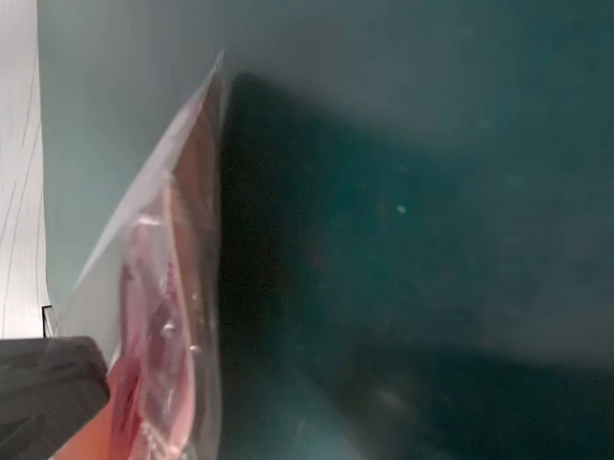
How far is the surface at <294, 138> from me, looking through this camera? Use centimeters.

The depth is 11.8 centimetres.

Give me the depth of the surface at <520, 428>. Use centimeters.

About 7.8 centimetres.

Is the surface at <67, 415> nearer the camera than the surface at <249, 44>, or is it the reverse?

The nearer one is the surface at <67, 415>.

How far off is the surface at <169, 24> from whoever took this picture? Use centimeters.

17.6 centimetres or so.

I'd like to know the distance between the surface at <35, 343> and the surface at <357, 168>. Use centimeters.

Best guess: 8.8 centimetres.

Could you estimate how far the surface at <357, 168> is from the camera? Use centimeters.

The camera is 10.2 centimetres from the surface at <357, 168>.

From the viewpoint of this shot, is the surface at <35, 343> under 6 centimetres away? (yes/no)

no

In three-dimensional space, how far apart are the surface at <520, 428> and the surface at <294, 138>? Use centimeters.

7.4 centimetres or so.

